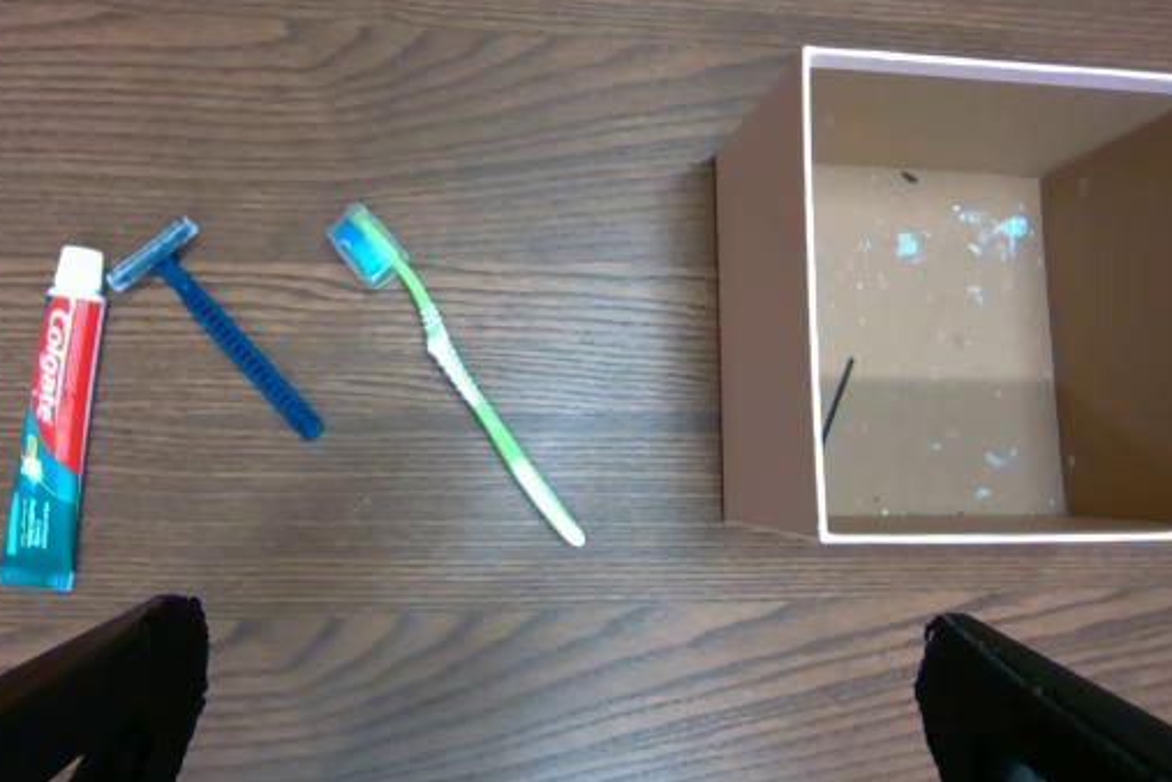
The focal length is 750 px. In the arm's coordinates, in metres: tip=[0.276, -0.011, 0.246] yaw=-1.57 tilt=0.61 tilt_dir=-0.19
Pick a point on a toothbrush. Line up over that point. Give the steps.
Toothbrush: at (368, 248)
Where the gripper would land: (483, 524)
Gap right in the image ≈ -0.056 m
Gap up in the image ≈ 0.125 m
Image right, in the arm's axes = (cos(yaw), sin(yaw)) = (cos(-1.57), sin(-1.57)) = (0.001, -1.000)
Image up, in the arm's axes = (-sin(yaw), cos(yaw)) = (1.000, 0.001)
Move = gap right × image right + gap up × image up = -0.056 × (0.001, -1.000) + 0.125 × (1.000, 0.001) = (0.125, 0.056) m
Goal = tip + move = (0.276, -0.011) + (0.125, 0.056) = (0.401, 0.045) m
Distance to move = √(0.125² + 0.056²) = 0.137 m
Lined up before moving (within 0.02 m)? 0.137 ≥ 0.02, so no
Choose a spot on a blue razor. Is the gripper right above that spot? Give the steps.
Blue razor: at (153, 257)
Where the gripper would land: (483, 524)
Gap right in the image ≈ -0.148 m
Gap up in the image ≈ 0.116 m
Image right, in the arm's axes = (cos(yaw), sin(yaw)) = (cos(-1.57), sin(-1.57)) = (0.001, -1.000)
Image up, in the arm's axes = (-sin(yaw), cos(yaw)) = (1.000, 0.001)
Move = gap right × image right + gap up × image up = -0.148 × (0.001, -1.000) + 0.116 × (1.000, 0.001) = (0.116, 0.148) m
Goal = tip + move = (0.276, -0.011) + (0.116, 0.148) = (0.392, 0.137) m
Distance to move = √(0.116² + 0.148²) = 0.188 m
Lined up (within 0.02 m)? 0.188 ≥ 0.02, so no
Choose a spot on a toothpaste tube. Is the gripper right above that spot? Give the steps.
Toothpaste tube: at (35, 565)
Where the gripper would land: (483, 524)
Gap right in the image ≈ -0.187 m
Gap up in the image ≈ -0.017 m
Image right, in the arm's axes = (cos(yaw), sin(yaw)) = (cos(-1.57), sin(-1.57)) = (0.001, -1.000)
Image up, in the arm's axes = (-sin(yaw), cos(yaw)) = (1.000, 0.001)
Move = gap right × image right + gap up × image up = -0.187 × (0.001, -1.000) + (-0.017) × (1.000, 0.001) = (-0.017, 0.187) m
Goal = tip + move = (0.276, -0.011) + (-0.017, 0.187) = (0.259, 0.176) m
Distance to move = √((-0.017)² + 0.187²) = 0.188 m
Lined up (within 0.02 m)? 0.188 ≥ 0.02, so no
